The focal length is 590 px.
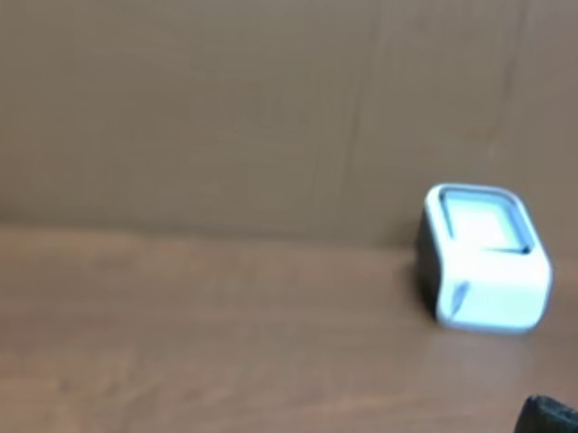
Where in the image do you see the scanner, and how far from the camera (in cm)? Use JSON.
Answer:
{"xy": [486, 258], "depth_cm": 53.8}

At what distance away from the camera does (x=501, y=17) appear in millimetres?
618

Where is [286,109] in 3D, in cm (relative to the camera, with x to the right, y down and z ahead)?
(-0.5, -11.2, 62.3)

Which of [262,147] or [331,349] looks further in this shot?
[262,147]

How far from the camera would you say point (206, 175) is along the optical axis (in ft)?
2.096

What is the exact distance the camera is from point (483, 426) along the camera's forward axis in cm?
43.1

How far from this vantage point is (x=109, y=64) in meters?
0.582

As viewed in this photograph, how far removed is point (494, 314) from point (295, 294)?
172mm

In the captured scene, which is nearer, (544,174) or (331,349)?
(331,349)

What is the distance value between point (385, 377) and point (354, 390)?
0.032 m

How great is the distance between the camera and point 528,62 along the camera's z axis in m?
0.639

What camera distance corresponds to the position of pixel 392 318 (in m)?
0.547

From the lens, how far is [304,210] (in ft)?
2.188

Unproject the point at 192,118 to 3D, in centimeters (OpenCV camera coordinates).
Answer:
(-10.3, -10.4, 61.4)

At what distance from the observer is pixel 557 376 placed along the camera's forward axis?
0.502 m

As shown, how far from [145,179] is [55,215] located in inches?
4.47

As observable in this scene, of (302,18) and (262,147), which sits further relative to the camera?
(262,147)

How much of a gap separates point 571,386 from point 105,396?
356 millimetres

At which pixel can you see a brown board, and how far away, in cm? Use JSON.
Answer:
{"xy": [152, 58], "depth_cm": 58.7}
